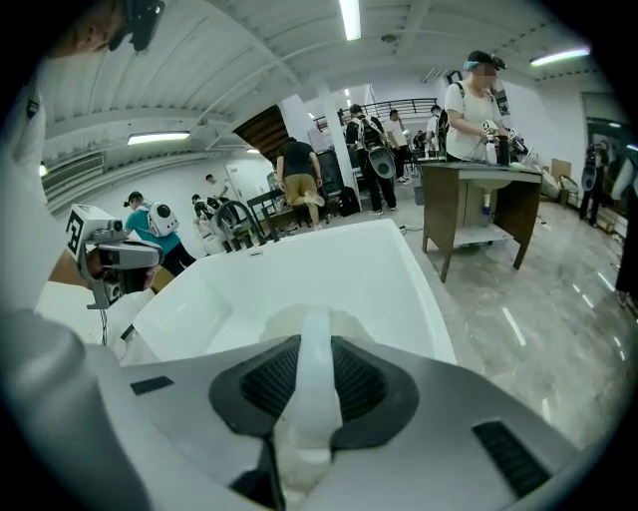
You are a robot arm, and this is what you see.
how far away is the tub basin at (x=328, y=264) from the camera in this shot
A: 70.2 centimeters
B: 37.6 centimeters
A

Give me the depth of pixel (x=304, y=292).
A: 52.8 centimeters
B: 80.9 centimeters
B

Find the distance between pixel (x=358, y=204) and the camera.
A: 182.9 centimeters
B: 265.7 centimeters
B

